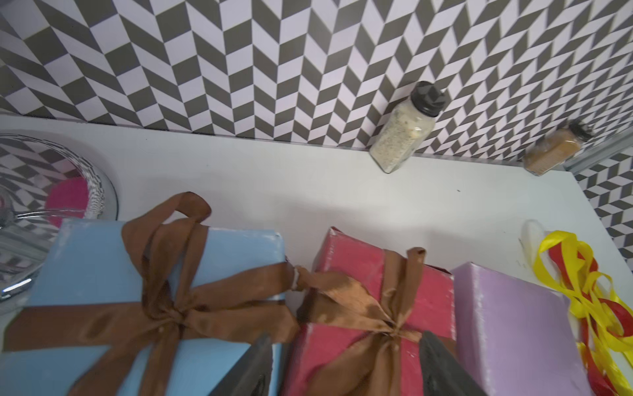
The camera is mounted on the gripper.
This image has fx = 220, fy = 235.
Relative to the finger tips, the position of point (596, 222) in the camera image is higher.
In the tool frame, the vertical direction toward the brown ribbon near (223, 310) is down.
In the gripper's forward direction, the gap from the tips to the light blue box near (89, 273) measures 3.7cm.
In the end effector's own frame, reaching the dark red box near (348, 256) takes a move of 1.5cm to the right, 3.0cm down and 8.6cm forward.
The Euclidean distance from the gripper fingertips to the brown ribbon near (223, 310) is 8.1cm.
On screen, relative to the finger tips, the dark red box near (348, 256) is higher.
